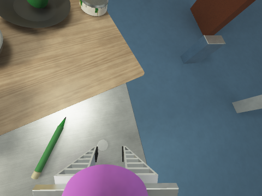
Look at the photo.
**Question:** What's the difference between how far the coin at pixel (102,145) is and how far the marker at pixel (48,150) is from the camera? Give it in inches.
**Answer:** 1.8 inches

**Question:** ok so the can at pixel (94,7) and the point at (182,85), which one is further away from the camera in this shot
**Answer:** the point at (182,85)

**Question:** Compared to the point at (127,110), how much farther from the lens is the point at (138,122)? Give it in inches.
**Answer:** 31.3 inches

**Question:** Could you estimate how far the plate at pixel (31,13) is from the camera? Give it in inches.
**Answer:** 12.4 inches

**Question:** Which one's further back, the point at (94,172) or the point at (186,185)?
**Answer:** the point at (186,185)

